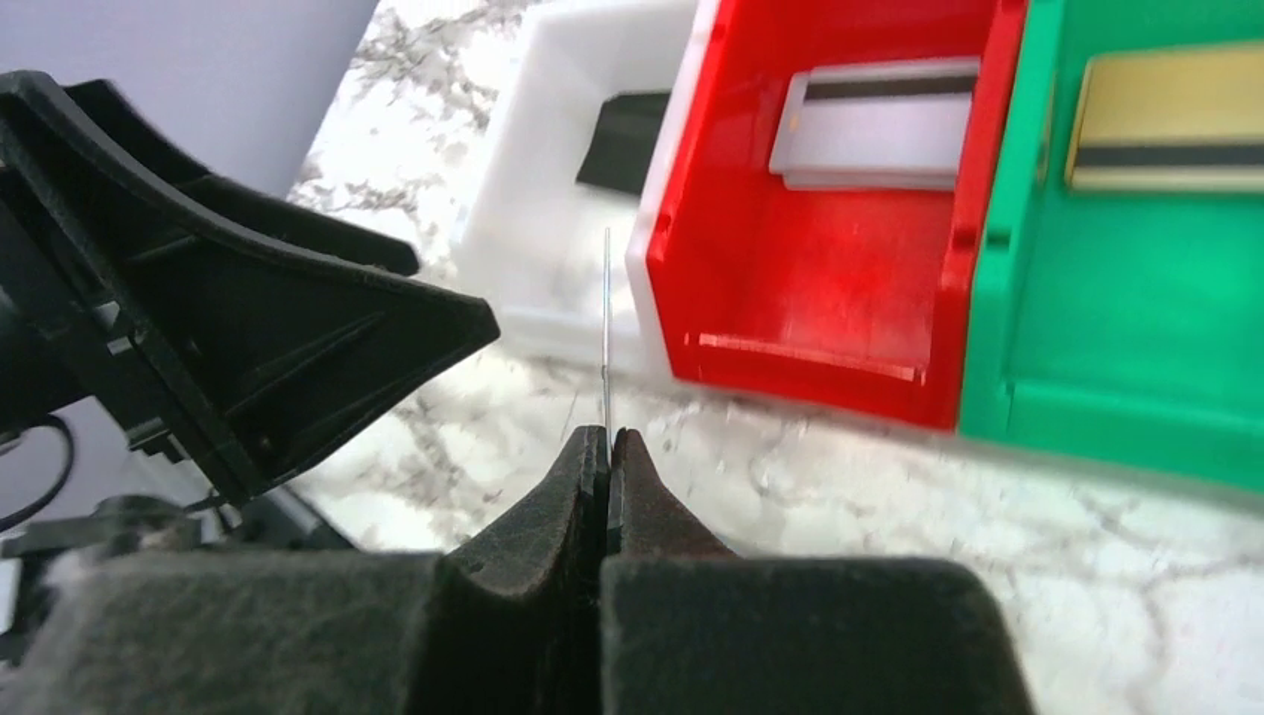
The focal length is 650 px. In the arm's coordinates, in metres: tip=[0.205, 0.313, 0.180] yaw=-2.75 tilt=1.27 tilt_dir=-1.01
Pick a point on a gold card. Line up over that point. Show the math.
Gold card: pixel (1169, 118)
Spot straight below the gripper: (811, 517)
Gap right in the image ≈ 0.156 m
Gap up in the image ≈ 0.131 m
Image right, in the arm's axes = (cos(yaw), sin(yaw)) = (cos(-2.75), sin(-2.75)) = (-0.924, -0.382)
Image up, in the arm's axes = (-sin(yaw), cos(yaw)) = (0.382, -0.924)
Move = gap right × image right + gap up × image up = 0.156 × (-0.924, -0.382) + 0.131 × (0.382, -0.924) = (-0.094, -0.181) m
Target = tip + move = (0.205, 0.313) + (-0.094, -0.181) = (0.111, 0.132) m
Distance to move = √((-0.094)² + (-0.181)²) = 0.204 m
Lined up before the move (within 0.02 m)? 0.204 ≥ 0.02, so no
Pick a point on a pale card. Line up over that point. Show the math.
Pale card: pixel (881, 122)
Spot straight below the gripper: (811, 517)
Gap right in the image ≈ 0.059 m
Gap up in the image ≈ 0.171 m
Image right, in the arm's axes = (cos(yaw), sin(yaw)) = (cos(-2.75), sin(-2.75)) = (-0.924, -0.382)
Image up, in the arm's axes = (-sin(yaw), cos(yaw)) = (0.382, -0.924)
Move = gap right × image right + gap up × image up = 0.059 × (-0.924, -0.382) + 0.171 × (0.382, -0.924) = (0.011, -0.181) m
Target = tip + move = (0.205, 0.313) + (0.011, -0.181) = (0.216, 0.132) m
Distance to move = √(0.011² + (-0.181)²) = 0.181 m
Lined up before the move (within 0.02 m)? 0.181 ≥ 0.02, so no
